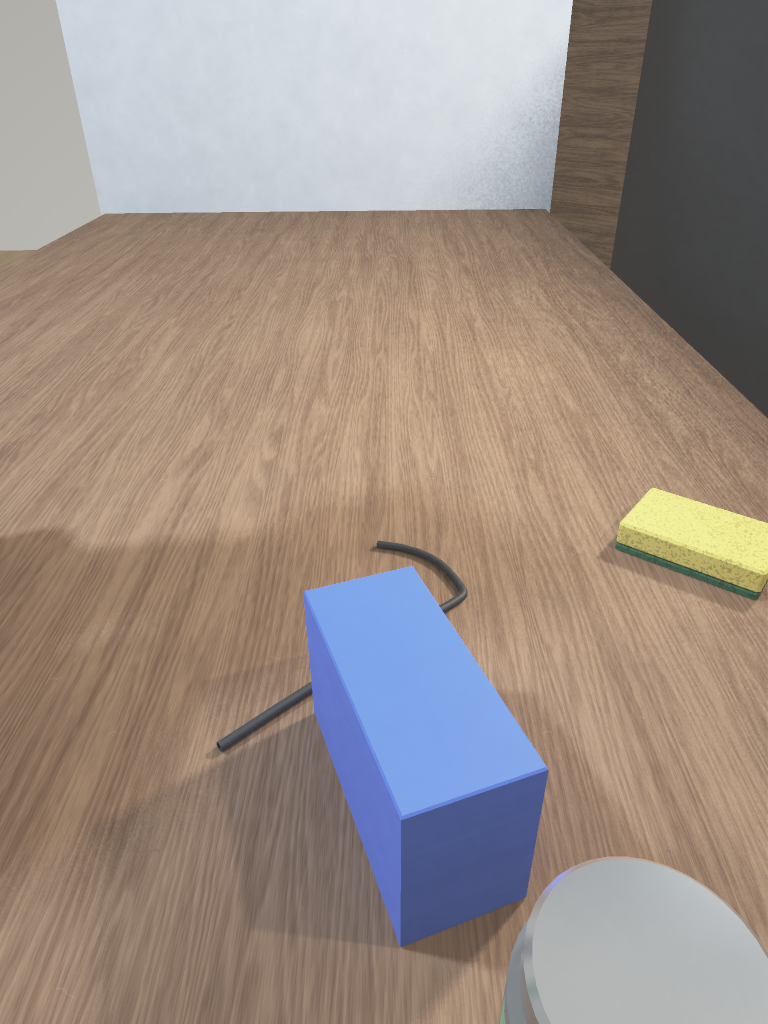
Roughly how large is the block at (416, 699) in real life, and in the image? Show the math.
Actual size ~ 16.7 cm
Edge pixels: (371, 576), (493, 909)
Size in the image = sqrt((493 - 371)**2 + (909 - 576)**2) = 355 px
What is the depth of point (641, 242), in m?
1.699
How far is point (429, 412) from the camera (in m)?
0.782
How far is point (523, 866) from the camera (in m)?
0.310
